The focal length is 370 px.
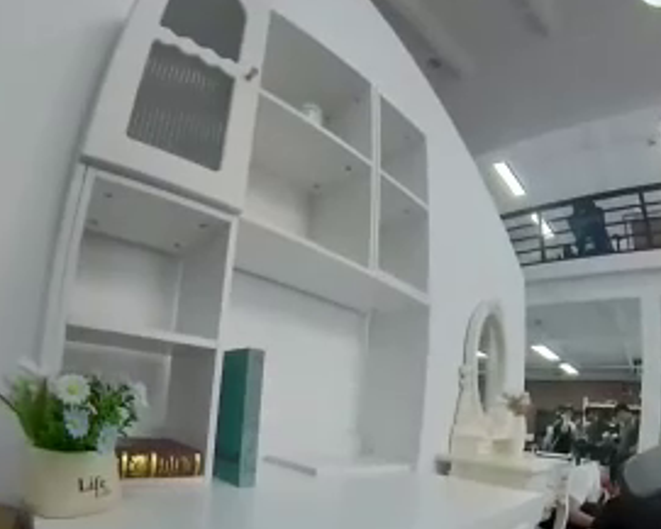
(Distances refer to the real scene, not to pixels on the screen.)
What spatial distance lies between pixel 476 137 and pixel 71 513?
603.9 cm

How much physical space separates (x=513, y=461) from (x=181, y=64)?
1829 millimetres

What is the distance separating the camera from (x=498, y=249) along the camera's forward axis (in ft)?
8.291

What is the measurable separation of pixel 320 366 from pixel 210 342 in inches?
22.40

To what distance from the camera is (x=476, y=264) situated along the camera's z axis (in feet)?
7.089

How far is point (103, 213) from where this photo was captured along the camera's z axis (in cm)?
65.0

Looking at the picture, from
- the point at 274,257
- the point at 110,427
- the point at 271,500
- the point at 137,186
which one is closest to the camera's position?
the point at 110,427

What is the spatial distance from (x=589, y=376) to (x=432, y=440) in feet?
13.355

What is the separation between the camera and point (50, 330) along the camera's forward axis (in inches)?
16.92

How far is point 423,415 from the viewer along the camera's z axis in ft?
3.438

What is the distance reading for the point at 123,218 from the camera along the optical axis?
67.7cm

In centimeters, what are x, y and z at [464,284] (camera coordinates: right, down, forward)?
(71.5, 8.1, 199.2)

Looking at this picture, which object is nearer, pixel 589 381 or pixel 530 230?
pixel 589 381

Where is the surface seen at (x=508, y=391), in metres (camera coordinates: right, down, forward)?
(1.173, 0.745, 2.209)

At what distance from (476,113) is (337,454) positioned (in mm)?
5534

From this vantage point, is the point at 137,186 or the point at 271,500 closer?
the point at 271,500

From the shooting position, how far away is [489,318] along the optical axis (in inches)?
84.59

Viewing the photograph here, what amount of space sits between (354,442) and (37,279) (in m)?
1.048

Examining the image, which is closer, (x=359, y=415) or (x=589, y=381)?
(x=359, y=415)

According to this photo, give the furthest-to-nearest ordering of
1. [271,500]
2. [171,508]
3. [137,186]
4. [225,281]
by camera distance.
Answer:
1. [225,281]
2. [137,186]
3. [271,500]
4. [171,508]

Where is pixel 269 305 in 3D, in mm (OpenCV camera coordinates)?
(-169, 112, 1027)

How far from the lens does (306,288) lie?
110.5 centimetres

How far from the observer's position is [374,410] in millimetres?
1166
